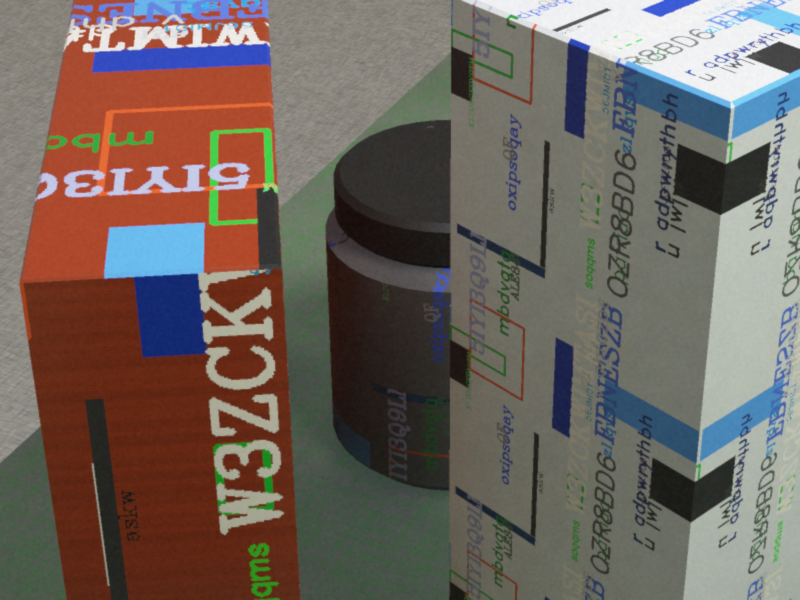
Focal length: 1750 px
For this image, determine the depth of the spot at (511,506).
~39.1 centimeters
From the camera's point of view, how much farther is the spot at (285,96) than the spot at (145,460)?
~186.5 centimeters
Is the spot at (305,446) nearer to the camera than the spot at (171,308), or the other way round?
the spot at (171,308)
What's the camera depth reading for the spot at (404,183)?
~51.7 centimeters
